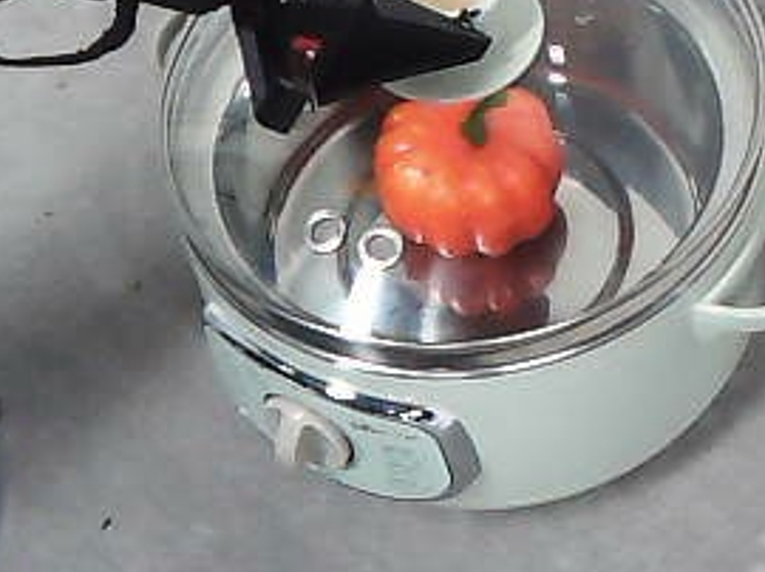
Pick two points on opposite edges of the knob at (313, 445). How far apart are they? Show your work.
Actual size ≈ 3.1 cm
Endpoints: (276, 427), (350, 463)
Size in the image = √((350 - 276)² + (463 - 427)²) = 82 px
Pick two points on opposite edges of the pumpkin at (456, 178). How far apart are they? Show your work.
Actual size ≈ 7.9 cm
Endpoints: (377, 189), (562, 165)
Size in the image = √((562 - 377)² + (189 - 165)²) = 187 px
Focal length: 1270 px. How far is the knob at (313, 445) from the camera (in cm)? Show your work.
Depth = focal length × actual size / size in the image = 1270 × 3.1 / 82 = 48.0 cm
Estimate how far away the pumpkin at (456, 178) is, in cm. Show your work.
Depth = focal length × actual size / size in the image = 1270 × 7.9 / 187 = 53.7 cm
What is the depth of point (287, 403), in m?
0.471
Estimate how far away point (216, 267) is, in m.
0.471
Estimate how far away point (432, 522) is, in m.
0.545
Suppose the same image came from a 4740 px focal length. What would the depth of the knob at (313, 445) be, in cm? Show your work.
Depth = focal length × actual size / size in the image = 4740 × 3.1 / 82 = 179.2 cm
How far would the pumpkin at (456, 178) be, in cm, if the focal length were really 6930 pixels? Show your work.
Depth = focal length × actual size / size in the image = 6930 × 7.9 / 187 = 292.8 cm
